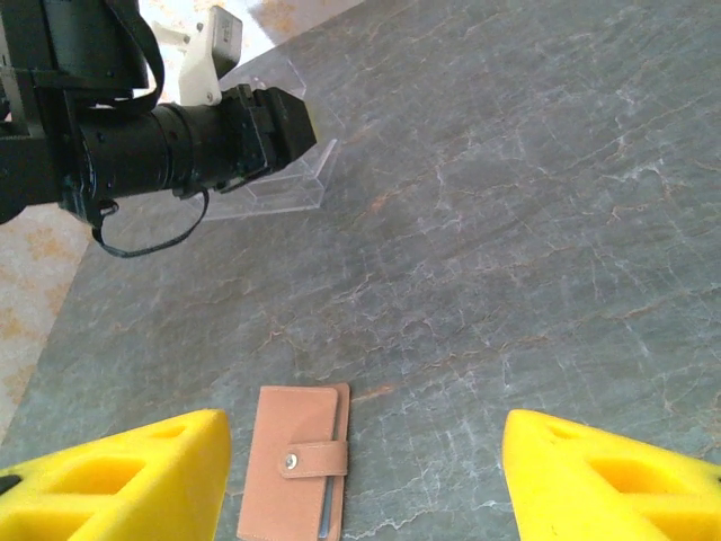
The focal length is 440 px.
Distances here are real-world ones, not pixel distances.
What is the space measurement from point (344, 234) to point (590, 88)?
0.23 metres

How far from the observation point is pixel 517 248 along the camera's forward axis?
0.31m

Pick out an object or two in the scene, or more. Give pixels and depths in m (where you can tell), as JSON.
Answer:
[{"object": "clear case", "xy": [283, 182]}, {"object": "card holder", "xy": [295, 462], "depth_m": 0.301}]

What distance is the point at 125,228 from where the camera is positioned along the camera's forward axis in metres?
0.66

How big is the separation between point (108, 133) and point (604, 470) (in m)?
0.29

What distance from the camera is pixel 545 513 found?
7.4 centimetres

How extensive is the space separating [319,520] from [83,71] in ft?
1.00

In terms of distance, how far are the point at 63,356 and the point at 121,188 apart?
1.432 feet

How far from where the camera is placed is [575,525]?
6.4 centimetres

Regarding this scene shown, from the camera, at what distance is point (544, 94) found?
359 millimetres

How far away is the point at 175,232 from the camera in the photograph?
1.878 feet

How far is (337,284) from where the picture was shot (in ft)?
1.26

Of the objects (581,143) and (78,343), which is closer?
(581,143)

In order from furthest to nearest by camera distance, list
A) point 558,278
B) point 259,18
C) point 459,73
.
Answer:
point 259,18, point 459,73, point 558,278

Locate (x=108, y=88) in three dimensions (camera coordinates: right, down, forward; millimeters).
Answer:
(-147, -102, 251)

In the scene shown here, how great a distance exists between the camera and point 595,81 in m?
0.34

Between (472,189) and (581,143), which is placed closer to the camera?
(581,143)

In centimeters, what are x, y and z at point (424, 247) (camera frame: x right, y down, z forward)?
(4.8, -1.6, 35.5)
